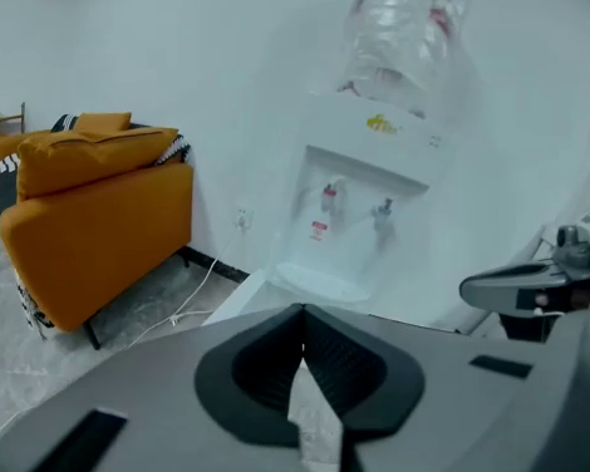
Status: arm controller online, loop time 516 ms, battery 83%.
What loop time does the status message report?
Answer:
The reported loop time is 516 ms.
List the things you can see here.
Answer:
I can see a water dispenser, clear plastic wrapping, an orange sofa with cushions, a wall outlet, a white cable and part of a gripper.
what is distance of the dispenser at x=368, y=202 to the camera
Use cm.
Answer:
Close to 36.6 cm.
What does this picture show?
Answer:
It shows a tilted view over a grey and black gripper towards a white water dispenser, with an orange sofa off to the left.
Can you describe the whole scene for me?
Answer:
A white water dispenser with two taps stands against a pale wall, with clear plastic wrapping on top of it. To the left is an orange sofa with cushions on a grey floor, and a white cable runs from a wall outlet. Part of a dark grey gripper fills the bottom of the view.
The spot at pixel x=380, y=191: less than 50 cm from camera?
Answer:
yep
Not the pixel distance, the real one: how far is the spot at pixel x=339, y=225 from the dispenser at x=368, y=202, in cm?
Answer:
Roughly 7.8 cm.
